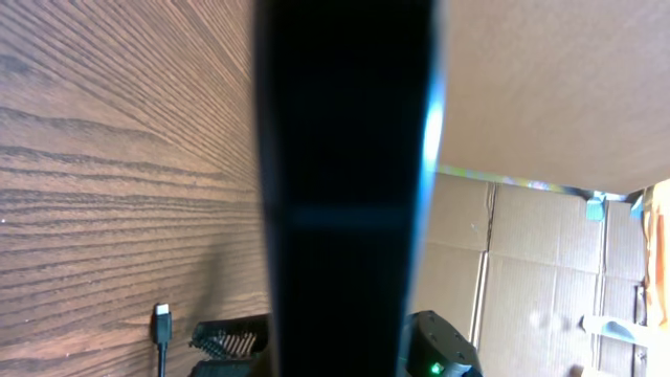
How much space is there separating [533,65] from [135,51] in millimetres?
509

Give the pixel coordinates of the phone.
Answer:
[345, 189]

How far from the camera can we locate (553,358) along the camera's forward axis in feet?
2.97

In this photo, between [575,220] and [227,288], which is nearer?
[227,288]

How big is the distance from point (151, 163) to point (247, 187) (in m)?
0.15

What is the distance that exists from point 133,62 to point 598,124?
71.5 cm

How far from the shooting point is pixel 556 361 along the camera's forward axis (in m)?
0.90

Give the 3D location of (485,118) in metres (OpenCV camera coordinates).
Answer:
(0.296, -0.139, 0.671)

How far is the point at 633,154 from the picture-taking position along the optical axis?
686 millimetres

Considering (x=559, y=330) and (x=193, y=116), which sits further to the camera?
(x=559, y=330)

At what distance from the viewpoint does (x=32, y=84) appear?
0.14 metres

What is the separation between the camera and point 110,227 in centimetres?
19.5

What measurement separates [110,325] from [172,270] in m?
0.06

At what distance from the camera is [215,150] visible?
0.29m

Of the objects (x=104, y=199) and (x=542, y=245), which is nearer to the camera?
(x=104, y=199)

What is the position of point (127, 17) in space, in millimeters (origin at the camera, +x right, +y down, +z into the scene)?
(-114, -94, 184)

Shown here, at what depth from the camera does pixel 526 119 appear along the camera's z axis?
0.64 meters

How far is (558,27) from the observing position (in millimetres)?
414
